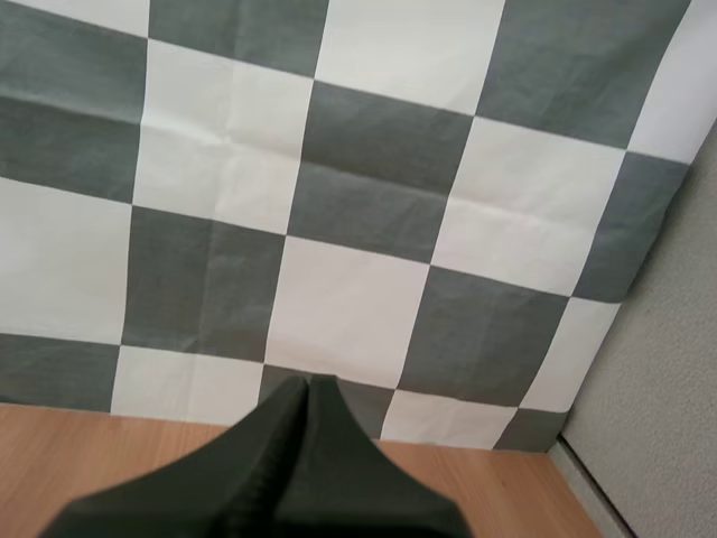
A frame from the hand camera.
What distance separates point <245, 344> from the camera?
49.3cm
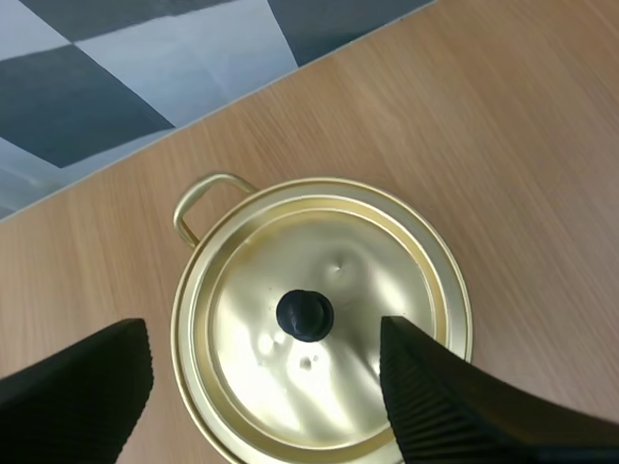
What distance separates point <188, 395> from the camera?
23.7cm
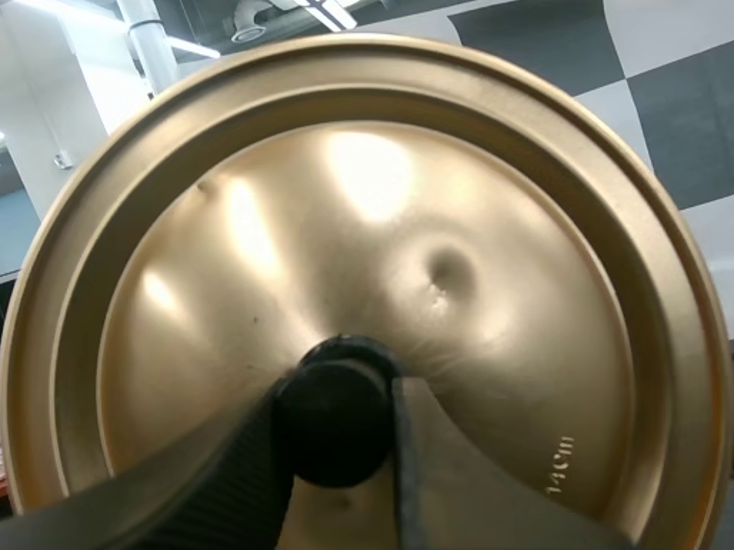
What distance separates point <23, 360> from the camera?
15.5cm
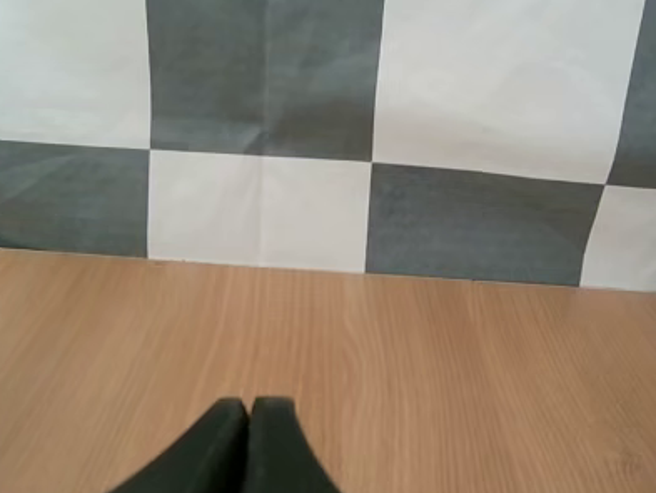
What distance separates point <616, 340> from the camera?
41.9cm
